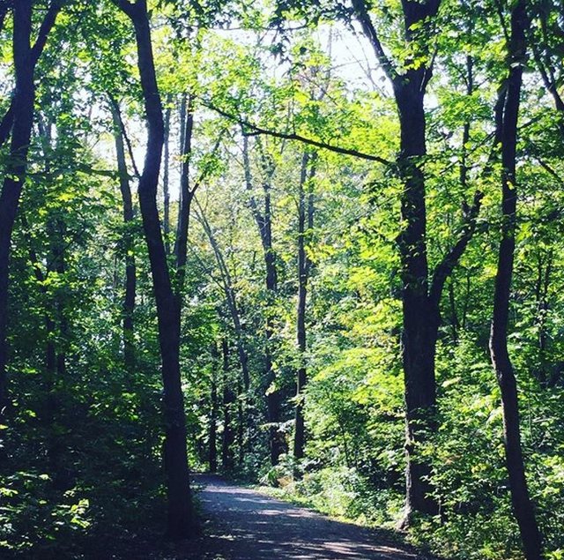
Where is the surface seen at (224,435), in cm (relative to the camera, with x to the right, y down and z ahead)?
(-373, 1002, 4162)

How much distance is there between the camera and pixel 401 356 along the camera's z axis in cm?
1362

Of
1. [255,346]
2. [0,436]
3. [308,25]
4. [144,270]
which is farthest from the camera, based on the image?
[255,346]

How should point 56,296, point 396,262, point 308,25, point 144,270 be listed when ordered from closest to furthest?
point 308,25 < point 56,296 < point 396,262 < point 144,270

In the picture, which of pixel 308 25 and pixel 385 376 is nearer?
pixel 308 25

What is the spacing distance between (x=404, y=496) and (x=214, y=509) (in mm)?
4985

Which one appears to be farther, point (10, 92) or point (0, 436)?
point (10, 92)

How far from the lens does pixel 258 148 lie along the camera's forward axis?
1859 cm

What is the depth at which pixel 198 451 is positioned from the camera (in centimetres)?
4812

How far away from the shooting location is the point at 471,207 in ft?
43.8

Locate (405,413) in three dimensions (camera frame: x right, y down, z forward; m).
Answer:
(2.44, 2.63, 12.71)

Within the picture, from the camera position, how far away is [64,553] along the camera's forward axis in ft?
28.7

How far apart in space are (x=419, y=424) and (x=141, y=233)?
669 cm

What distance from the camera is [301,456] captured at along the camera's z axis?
26078 mm

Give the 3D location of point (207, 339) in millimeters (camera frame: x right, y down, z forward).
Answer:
(-2145, 1701, 18562)

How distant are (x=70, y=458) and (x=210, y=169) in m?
8.20

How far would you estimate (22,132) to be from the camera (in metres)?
8.35

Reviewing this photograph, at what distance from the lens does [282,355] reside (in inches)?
1022

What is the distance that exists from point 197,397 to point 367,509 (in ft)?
80.4

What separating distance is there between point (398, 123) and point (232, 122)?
401cm

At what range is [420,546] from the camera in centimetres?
1107

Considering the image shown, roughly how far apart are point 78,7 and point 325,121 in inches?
225

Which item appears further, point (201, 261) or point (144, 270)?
point (201, 261)
